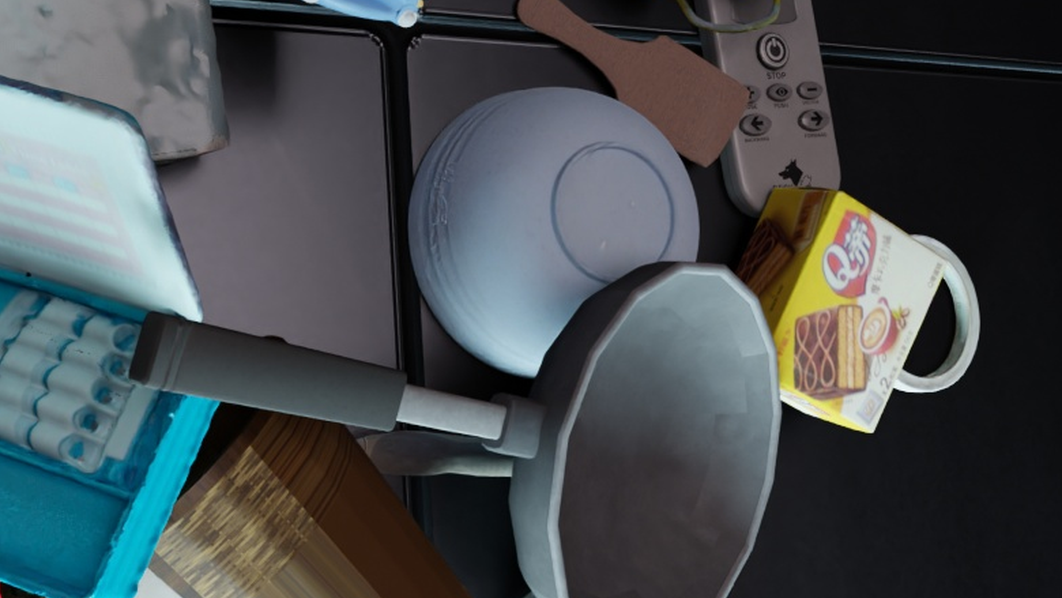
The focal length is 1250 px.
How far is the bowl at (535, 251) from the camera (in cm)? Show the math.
Endpoints: (425, 301), (658, 129)
True size ≈ 14.0 cm
Size in the image = sqrt((658 - 425)^2 + (301 - 129)^2) = 290 px
Distance from the camera = focal length * true size / size in the image = 1250 * 14.0 / 290 = 60.3 cm
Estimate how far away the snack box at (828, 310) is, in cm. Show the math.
Endpoints: (871, 209), (784, 402)
True size ≈ 11.3 cm
Size in the image = sqrt((871 - 784)^2 + (402 - 209)^2) = 212 px
Distance from the camera = focal length * true size / size in the image = 1250 * 11.3 / 212 = 66.6 cm
